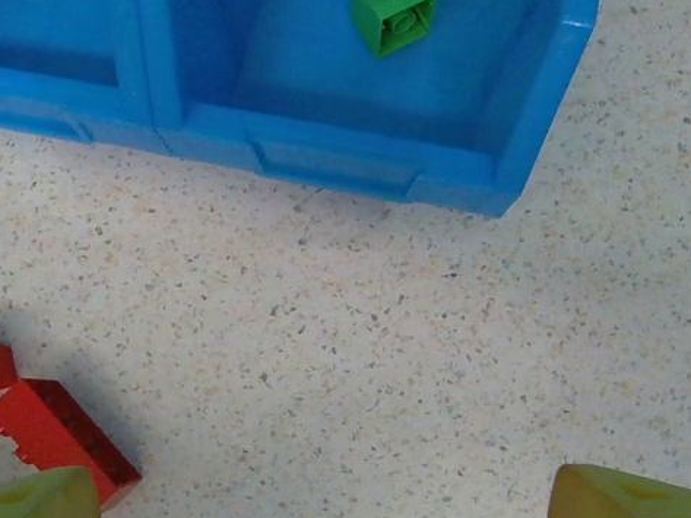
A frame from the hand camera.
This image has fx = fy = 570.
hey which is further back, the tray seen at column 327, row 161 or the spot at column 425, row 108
the spot at column 425, row 108

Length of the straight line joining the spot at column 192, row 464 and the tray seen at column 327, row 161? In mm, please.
150 mm

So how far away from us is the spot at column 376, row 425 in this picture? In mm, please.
261 mm

